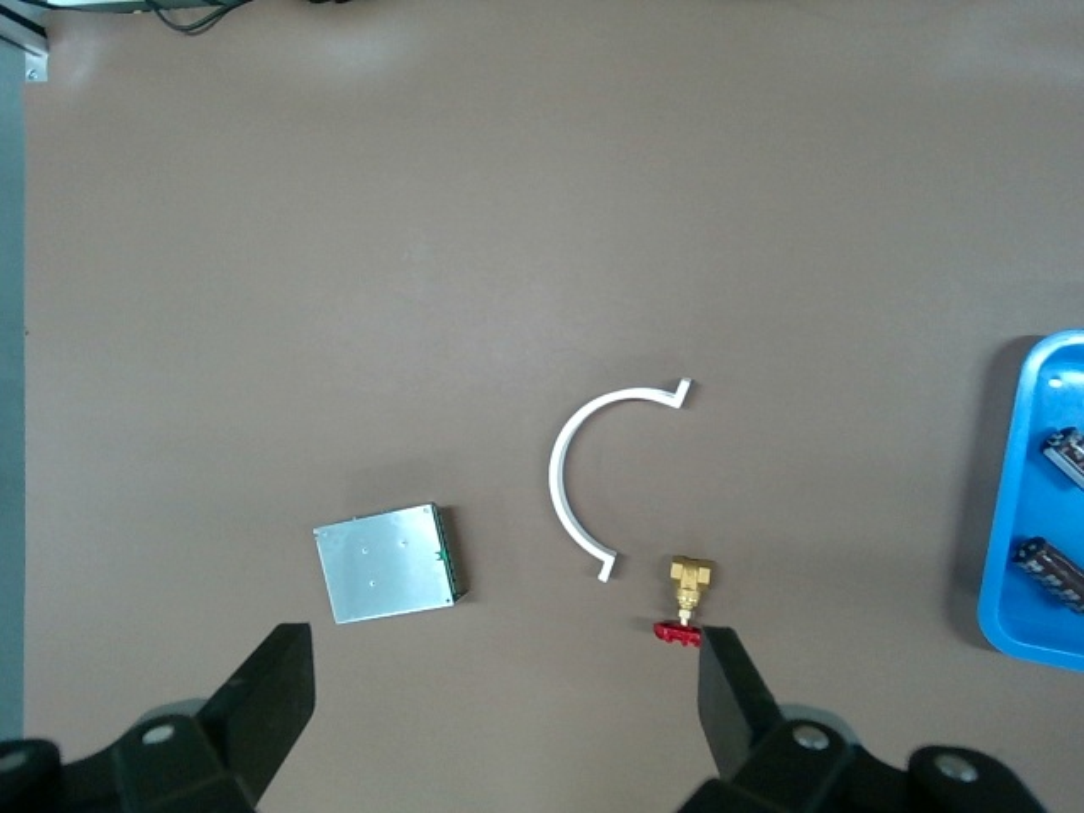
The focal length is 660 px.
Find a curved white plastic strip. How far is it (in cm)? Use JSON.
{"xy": [641, 393], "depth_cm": 58.6}
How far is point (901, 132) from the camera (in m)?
0.550
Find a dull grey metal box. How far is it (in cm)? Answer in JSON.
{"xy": [385, 563], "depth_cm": 63.4}
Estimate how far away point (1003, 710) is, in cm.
54.9
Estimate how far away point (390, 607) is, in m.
0.633
